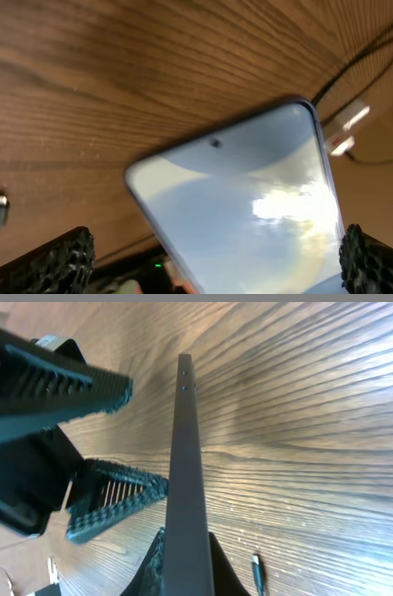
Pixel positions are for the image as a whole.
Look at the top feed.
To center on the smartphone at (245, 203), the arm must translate right.
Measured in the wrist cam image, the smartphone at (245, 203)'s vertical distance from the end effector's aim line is 0.3 cm up.
